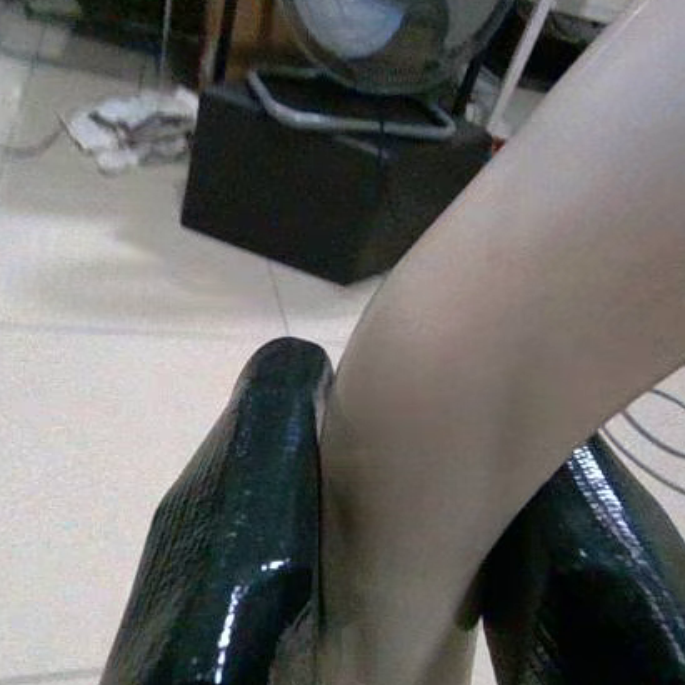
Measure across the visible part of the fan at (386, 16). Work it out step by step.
True size ≈ 37.7 cm
Opposite edges: (284, 8), (497, 25)
Size in pixels = sqrt((497 - 284)^2 + (25 - 8)^2) = 214 px
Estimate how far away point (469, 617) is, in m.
0.071
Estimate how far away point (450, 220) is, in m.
0.065
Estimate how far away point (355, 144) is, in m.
1.143
